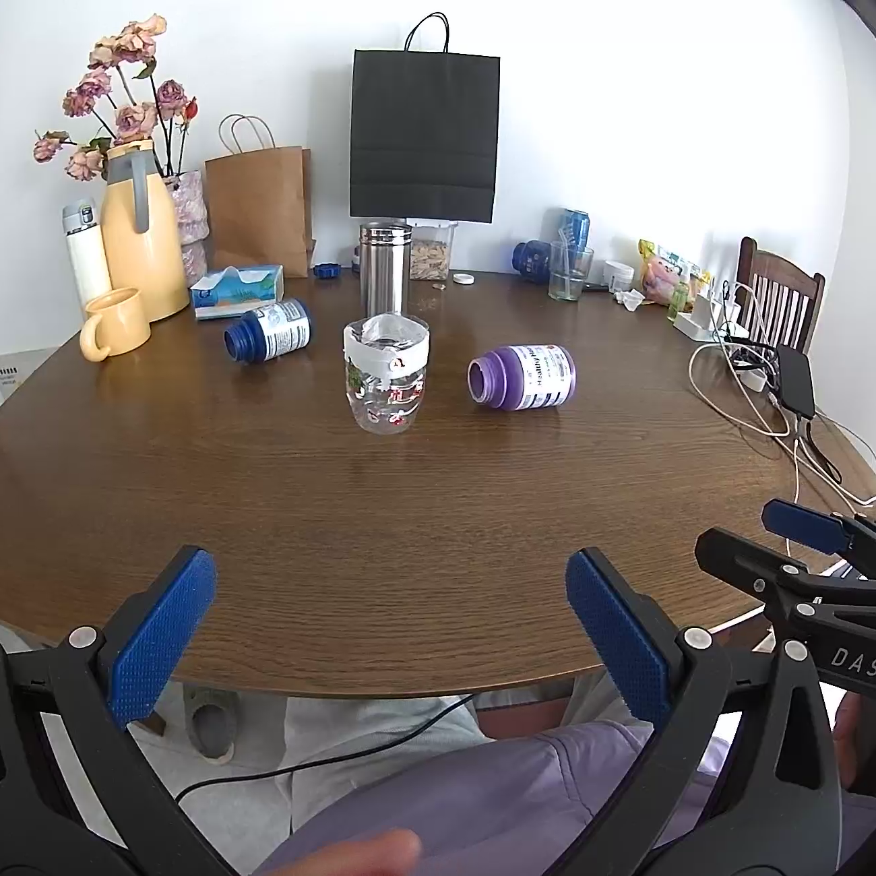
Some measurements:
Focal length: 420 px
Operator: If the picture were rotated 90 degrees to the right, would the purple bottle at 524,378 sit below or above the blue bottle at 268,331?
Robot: below
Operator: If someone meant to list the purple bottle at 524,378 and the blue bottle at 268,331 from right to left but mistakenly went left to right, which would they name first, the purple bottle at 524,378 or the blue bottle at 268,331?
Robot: the blue bottle
